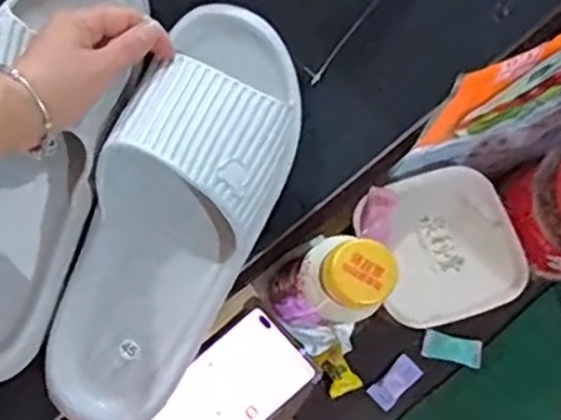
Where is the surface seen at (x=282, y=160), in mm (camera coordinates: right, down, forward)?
(0, -33, 468)

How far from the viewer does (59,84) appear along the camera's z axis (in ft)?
1.296

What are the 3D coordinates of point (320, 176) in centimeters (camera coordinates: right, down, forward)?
(2.7, -2.3, 49.8)

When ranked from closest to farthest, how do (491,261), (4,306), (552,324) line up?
(4,306) → (491,261) → (552,324)

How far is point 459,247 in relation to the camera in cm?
54.6

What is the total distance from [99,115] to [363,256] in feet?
0.602

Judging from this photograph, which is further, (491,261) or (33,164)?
(491,261)

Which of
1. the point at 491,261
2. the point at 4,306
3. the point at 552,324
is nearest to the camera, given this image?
the point at 4,306

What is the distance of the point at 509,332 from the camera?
23.60 inches

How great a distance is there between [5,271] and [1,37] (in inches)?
6.41

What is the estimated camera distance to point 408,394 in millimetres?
578

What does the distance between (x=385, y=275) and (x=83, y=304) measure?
0.620 feet

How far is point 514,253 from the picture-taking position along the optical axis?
547 millimetres

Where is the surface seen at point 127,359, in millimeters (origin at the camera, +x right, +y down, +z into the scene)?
(-98, 97, 438)

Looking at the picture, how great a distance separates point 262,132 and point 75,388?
0.202 meters

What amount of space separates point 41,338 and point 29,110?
147 mm

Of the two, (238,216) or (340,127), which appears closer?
(238,216)

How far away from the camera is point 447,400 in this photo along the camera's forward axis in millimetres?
581

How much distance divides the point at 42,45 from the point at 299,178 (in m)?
0.195

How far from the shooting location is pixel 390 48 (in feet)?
1.731

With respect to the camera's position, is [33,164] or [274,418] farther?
[274,418]

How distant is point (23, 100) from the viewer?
0.373 m

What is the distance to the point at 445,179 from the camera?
558 millimetres
